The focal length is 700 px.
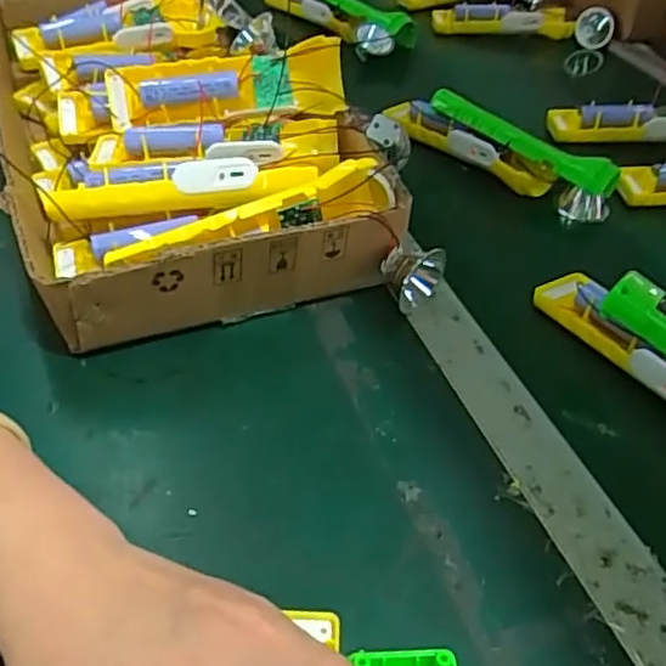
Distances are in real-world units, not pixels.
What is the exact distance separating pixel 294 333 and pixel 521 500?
16.1cm

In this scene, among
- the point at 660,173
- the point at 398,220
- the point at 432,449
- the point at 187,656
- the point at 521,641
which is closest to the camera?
the point at 187,656

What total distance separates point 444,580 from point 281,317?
0.189m

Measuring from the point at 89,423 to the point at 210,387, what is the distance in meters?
0.066

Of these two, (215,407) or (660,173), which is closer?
(215,407)

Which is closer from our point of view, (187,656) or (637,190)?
(187,656)

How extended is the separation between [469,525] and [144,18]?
500 millimetres

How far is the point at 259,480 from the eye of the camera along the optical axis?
1.140 ft

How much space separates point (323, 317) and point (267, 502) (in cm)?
13.5

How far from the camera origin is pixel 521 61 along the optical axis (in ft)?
2.823

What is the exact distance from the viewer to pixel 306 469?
0.354m

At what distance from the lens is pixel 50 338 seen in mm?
406

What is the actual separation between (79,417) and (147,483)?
0.197 ft

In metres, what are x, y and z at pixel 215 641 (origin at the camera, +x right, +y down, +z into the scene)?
(-0.032, 0.084, 0.191)

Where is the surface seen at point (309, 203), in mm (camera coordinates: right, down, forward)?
(-14, -74, 403)

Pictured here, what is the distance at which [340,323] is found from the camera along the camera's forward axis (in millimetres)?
432

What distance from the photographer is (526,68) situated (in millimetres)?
866

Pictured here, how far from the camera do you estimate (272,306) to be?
1.409 ft

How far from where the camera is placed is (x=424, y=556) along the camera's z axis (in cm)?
32.2

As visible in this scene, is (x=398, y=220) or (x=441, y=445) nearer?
(x=441, y=445)

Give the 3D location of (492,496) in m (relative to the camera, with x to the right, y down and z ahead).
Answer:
(0.080, 0.081, 0.350)

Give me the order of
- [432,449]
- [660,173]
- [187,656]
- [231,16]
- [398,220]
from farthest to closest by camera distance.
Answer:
[231,16]
[660,173]
[398,220]
[432,449]
[187,656]

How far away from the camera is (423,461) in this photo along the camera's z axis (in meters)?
0.362
